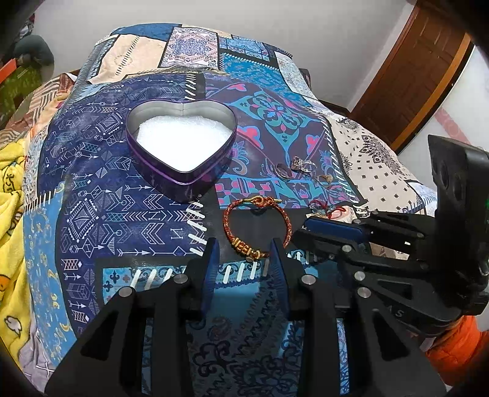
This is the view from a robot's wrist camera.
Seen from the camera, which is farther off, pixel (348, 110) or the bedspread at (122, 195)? Measured from the camera, the farther of pixel (348, 110) and the bedspread at (122, 195) is pixel (348, 110).
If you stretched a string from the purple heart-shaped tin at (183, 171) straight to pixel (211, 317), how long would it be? distance from the purple heart-shaped tin at (183, 171) to pixel (211, 317) is roughly 9 cm
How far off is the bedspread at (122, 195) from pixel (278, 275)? The real-world distance between pixel (278, 275) and the bedspread at (122, 195) is approximately 12 cm.
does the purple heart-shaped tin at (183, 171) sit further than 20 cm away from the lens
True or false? false
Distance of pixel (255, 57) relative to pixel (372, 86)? The estimated distance from pixel (255, 57) to pixel (372, 86) is 178 cm.
